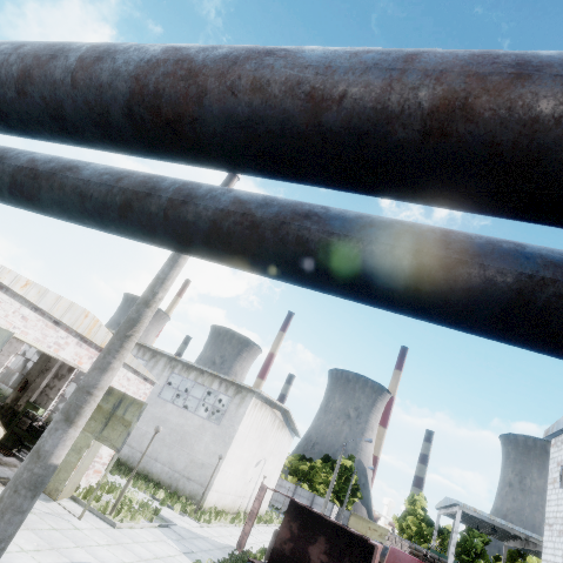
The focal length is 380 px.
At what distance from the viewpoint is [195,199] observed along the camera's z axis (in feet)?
8.83

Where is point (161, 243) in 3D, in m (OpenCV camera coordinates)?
(-0.93, -0.30, 2.92)

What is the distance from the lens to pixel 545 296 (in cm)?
184

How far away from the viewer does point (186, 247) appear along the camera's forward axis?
2.80 m

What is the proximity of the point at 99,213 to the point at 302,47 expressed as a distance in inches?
86.8

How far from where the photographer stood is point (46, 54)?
2004 mm

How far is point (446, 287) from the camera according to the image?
2.02m

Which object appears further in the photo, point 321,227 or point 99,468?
point 99,468

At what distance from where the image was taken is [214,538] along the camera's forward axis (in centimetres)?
1925

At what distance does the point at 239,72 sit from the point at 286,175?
1.52ft

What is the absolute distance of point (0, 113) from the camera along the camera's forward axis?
7.44ft

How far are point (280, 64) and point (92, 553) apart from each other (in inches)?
535

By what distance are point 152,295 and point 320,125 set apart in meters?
5.86

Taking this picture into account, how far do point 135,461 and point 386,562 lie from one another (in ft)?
56.9

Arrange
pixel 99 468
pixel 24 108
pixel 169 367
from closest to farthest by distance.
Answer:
pixel 24 108 → pixel 99 468 → pixel 169 367

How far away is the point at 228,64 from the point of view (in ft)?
5.13

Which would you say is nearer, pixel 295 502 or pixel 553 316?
pixel 553 316

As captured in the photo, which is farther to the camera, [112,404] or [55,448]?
[112,404]

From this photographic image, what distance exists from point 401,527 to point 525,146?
246ft

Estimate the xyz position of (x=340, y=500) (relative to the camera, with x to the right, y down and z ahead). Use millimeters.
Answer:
(8198, 30201, 53282)

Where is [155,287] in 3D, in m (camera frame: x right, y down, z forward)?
(-2.24, 0.09, 6.75)

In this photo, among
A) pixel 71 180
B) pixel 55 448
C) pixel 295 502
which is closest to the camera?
pixel 71 180

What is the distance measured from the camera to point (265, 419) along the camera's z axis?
3080cm
